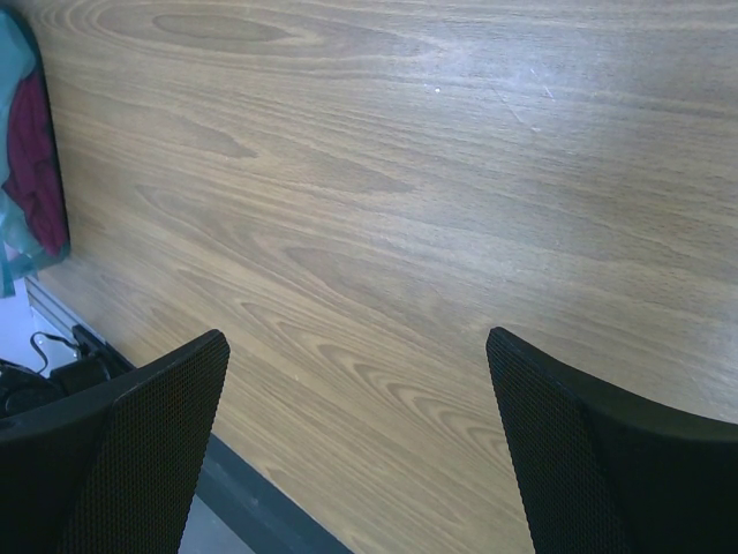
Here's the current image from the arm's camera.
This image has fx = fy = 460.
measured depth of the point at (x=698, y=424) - 2.8in
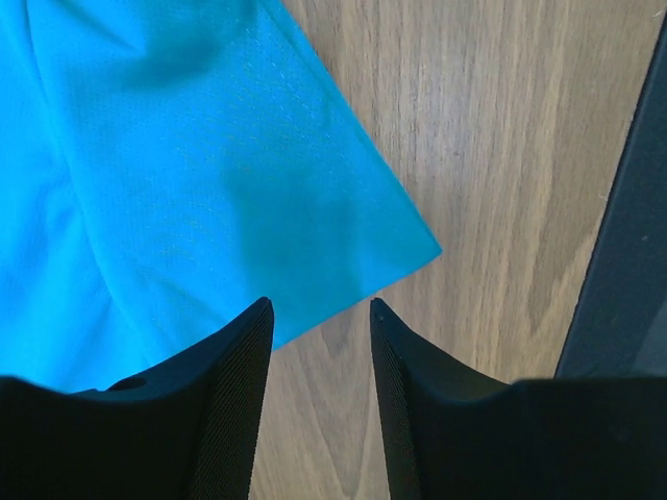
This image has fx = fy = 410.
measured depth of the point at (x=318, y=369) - 7.8in
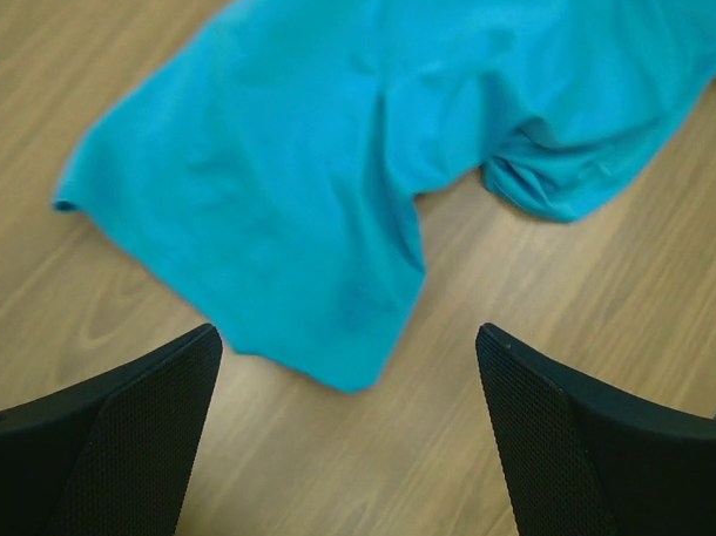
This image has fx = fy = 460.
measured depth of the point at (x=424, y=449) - 12.2in
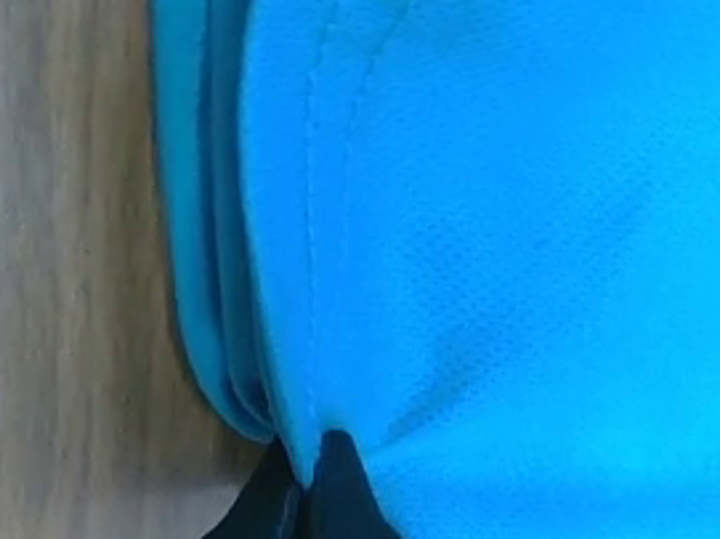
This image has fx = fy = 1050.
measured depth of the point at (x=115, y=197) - 5.1in
